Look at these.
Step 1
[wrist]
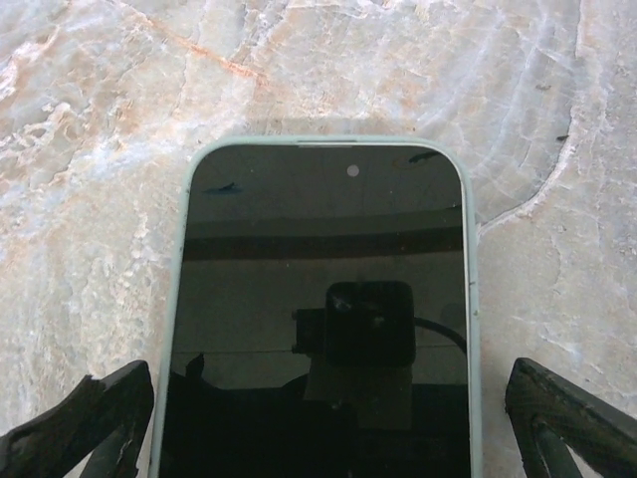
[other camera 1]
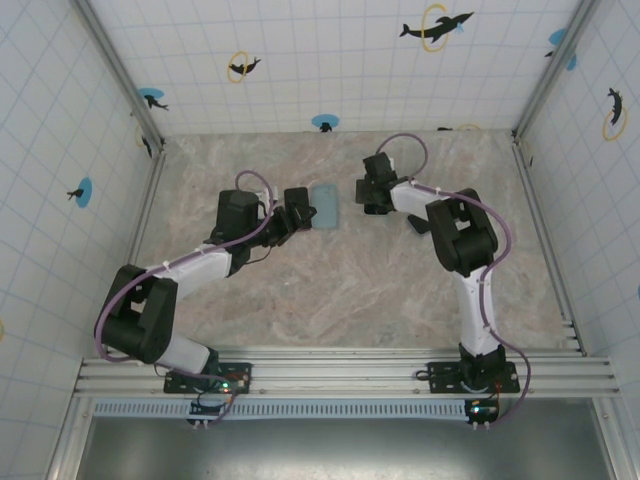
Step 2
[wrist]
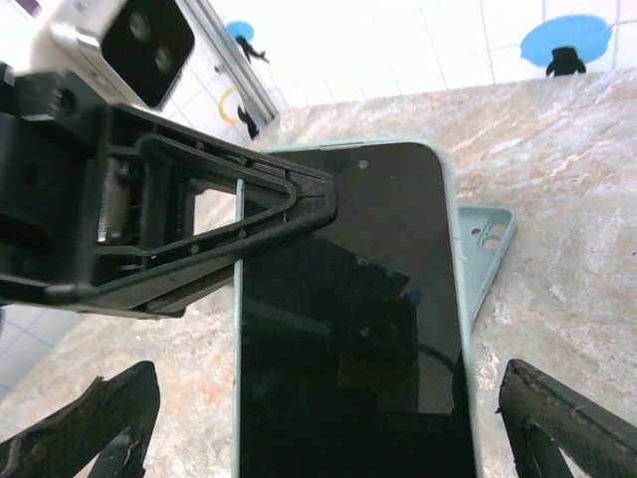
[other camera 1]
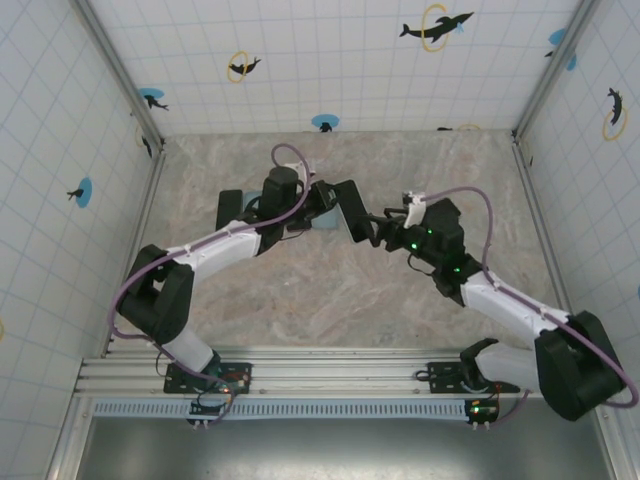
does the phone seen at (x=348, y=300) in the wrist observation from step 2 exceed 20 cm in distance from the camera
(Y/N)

N.

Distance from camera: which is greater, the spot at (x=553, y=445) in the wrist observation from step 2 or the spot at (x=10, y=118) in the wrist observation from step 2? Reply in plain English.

The more distant is the spot at (x=10, y=118) in the wrist observation from step 2.

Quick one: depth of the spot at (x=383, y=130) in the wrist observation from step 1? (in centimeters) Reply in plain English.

I'd say 11.7 cm.

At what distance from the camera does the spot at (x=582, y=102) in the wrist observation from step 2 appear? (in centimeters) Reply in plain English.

I'd say 39.7 cm.

